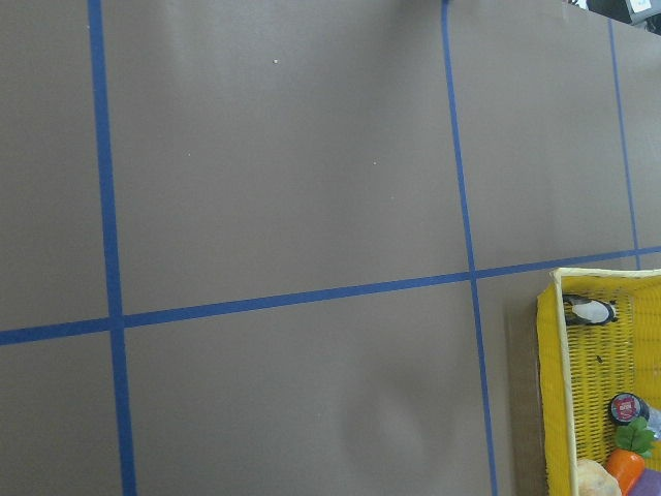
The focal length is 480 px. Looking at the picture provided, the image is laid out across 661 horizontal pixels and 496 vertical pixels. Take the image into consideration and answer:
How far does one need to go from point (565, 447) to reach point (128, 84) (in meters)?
0.597

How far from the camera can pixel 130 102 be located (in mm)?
395

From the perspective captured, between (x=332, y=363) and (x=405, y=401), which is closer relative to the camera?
(x=332, y=363)

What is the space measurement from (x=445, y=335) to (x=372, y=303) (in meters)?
0.110

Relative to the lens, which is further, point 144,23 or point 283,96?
point 283,96

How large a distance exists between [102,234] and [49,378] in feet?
0.370

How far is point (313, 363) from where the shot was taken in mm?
461

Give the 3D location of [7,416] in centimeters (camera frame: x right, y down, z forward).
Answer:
(-22.6, 11.7, 33.3)

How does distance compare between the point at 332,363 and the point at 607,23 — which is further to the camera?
the point at 607,23

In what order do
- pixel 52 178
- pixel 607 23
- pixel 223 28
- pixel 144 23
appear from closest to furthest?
pixel 52 178, pixel 144 23, pixel 223 28, pixel 607 23

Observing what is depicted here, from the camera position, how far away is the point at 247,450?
41.9 cm

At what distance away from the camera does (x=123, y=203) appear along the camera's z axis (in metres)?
0.385

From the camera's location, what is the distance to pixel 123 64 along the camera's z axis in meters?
0.395

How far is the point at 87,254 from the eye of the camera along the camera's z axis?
14.52 inches

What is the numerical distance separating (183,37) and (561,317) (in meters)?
0.495

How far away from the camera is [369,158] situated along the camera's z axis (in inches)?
20.38

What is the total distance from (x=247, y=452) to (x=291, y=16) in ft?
1.374

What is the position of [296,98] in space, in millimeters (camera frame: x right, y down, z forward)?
(-33, -151, 477)

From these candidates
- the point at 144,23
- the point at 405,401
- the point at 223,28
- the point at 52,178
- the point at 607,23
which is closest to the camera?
the point at 52,178

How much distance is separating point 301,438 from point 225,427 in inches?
2.99

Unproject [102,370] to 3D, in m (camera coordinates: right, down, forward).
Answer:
(-0.174, 0.092, 0.367)

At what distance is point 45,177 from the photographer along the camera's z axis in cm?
35.9

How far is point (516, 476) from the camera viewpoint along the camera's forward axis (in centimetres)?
59.1
